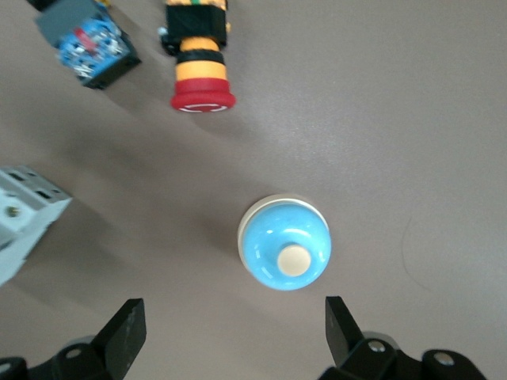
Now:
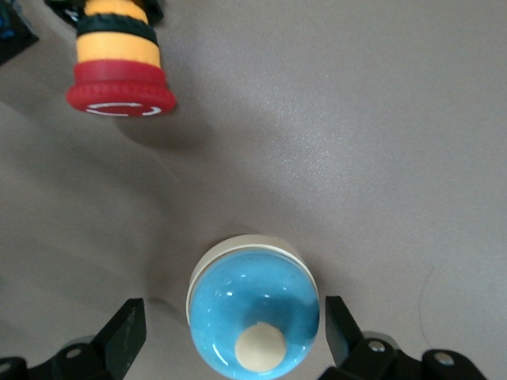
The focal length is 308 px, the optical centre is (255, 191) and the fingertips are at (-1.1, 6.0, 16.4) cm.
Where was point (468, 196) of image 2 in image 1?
[435, 166]
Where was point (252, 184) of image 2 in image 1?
[283, 158]
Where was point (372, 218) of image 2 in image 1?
[367, 182]
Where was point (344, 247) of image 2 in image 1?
[347, 202]
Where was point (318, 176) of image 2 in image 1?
[328, 152]
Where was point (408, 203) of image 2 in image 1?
[392, 171]
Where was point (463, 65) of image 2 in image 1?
[429, 73]
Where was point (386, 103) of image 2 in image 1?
[376, 100]
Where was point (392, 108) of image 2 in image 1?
[380, 104]
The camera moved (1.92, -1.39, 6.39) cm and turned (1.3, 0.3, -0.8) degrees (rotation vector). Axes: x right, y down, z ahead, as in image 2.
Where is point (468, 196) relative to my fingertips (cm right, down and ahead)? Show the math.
In image 1: (435, 166)
Lens distortion: small
Without the rotation = (435, 166) rotated by (-1.3, -0.3, 0.8) degrees = (433, 176)
Shift in x = 433 - 468 = -35 px
Pixels from centre = 433 - 255 = 178 px
Depth = (focal length × move right - pixels from centre × move ahead) / shift = (308 × 1.92 - 178 × 6.39) / (-35) = (591.36 - 1137.42) / (-35) = -546.06 / (-35) = 15.6 cm
Right of the camera = (x - centre x) × depth / focal length = (468 - 255) × 15.6 / 308 = 10.8 cm
Down from the camera = (y - centre y) × depth / focal length = (196 - 191) × 15.6 / 308 = 0.3 cm
From the fingertips = (right, down, depth) - fingertips = (10.8, 0.3, 15.6) - (-1.1, 6.0, 16.4) = (11.9, -5.7, -0.8) cm
Would closing now pinch that exact spot? no
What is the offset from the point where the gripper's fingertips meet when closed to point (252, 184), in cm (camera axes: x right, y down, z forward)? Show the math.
In image 1: (283, 158)
Lens distortion: small
Without the rotation = (283, 158) rotated by (-1.3, -0.3, 0.8) degrees = (282, 165)
Shift in x = 282 - 252 = 30 px
Pixels from centre = 282 - 255 = 27 px
Depth = (focal length × move right - pixels from centre × move ahead) / shift = (308 × 1.92 - 27 × 6.39) / 30 = (591.36 - 172.53) / 30 = 418.83 / 30 = 14.0 cm
Right of the camera = (x - centre x) × depth / focal length = (252 - 255) × 14.0 / 308 = -0.1 cm
Down from the camera = (y - centre y) × depth / focal length = (184 - 191) × 14.0 / 308 = -0.3 cm
From the fingertips = (right, down, depth) - fingertips = (-0.1, -0.3, 14.0) - (-1.1, 6.0, 16.4) = (1.0, -6.3, -2.4) cm
Would closing now pinch that exact spot? no
